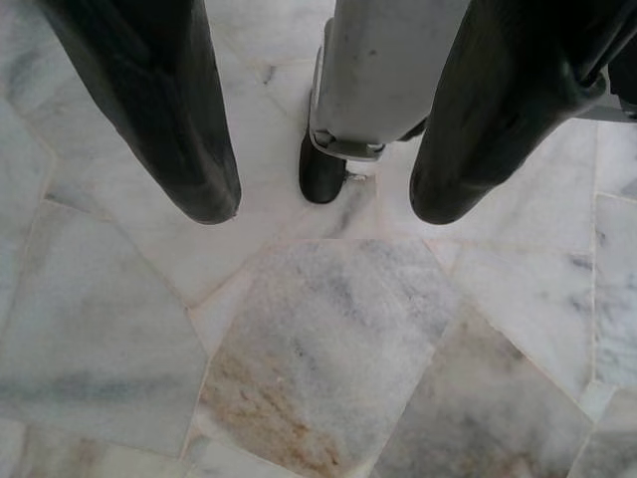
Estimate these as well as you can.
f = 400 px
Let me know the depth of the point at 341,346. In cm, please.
62.8 centimetres
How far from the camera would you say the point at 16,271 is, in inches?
23.9 inches
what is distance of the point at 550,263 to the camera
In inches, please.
25.6 inches
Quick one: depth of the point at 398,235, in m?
0.631 metres
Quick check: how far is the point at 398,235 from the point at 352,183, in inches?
4.3 inches
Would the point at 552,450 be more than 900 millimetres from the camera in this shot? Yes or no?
No
